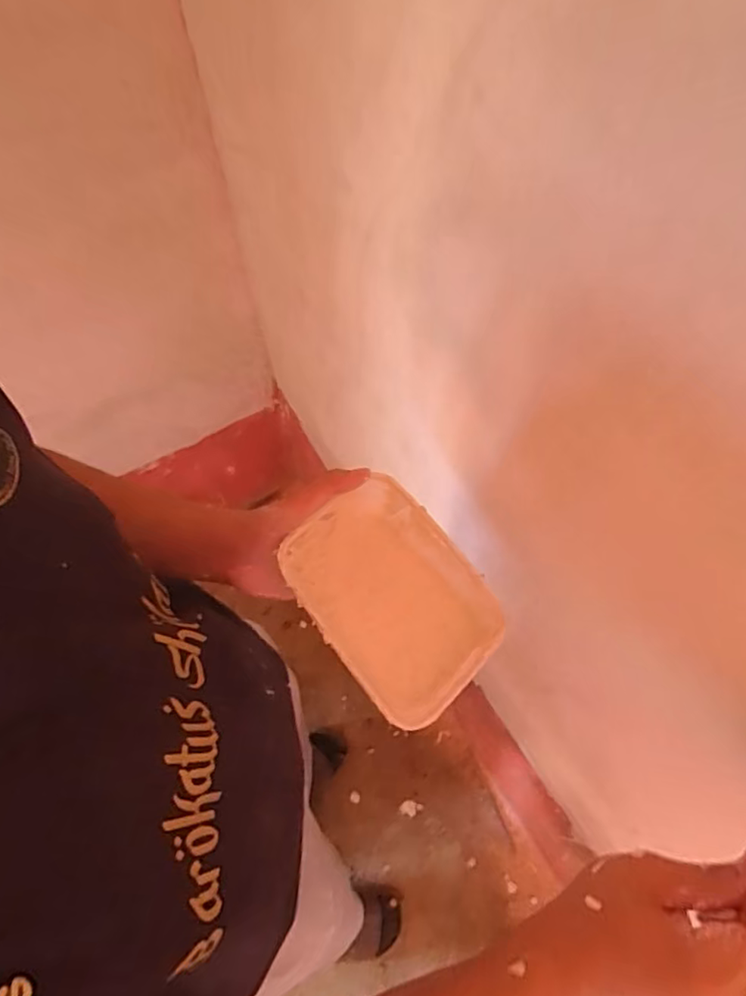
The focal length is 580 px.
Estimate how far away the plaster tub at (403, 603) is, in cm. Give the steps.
Endpoints: (322, 506), (463, 691)
True size ≈ 18.5 cm
Size in pixels = √((463 - 322)² + (691 - 506)²) = 233 px
Distance from the camera = focal length · true size / size in pixels = 580 · 18.5 / 233 = 46.1 cm
